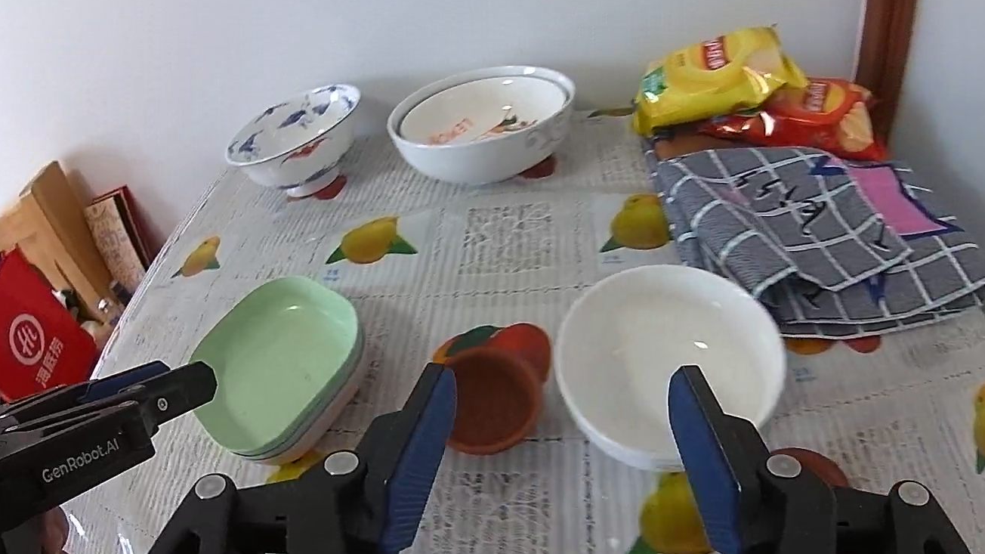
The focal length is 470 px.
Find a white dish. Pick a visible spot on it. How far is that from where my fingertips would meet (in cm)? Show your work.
Where the fingertips would meet: at (567, 385), depth ≈ 12.9 cm
White dish: at (484, 107), depth ≈ 53.3 cm
Forward = object depth − fingertip depth = 53.3 − 12.9 = 40.4 cm
Right of the fingertips ≈ -9.6 cm
Down from the fingertips ≈ -21.4 cm
Distance = √(forward² + right² + down²) = √(40.4² + (-9.6)² + (-21.4)²) = 46.7 cm
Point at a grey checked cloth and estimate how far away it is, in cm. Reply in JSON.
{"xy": [849, 250], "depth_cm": 31.6}
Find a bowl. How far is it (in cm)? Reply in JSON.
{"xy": [643, 322], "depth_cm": 28.1}
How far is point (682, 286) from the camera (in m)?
0.277
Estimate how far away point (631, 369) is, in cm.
27.5
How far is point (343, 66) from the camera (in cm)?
53.0
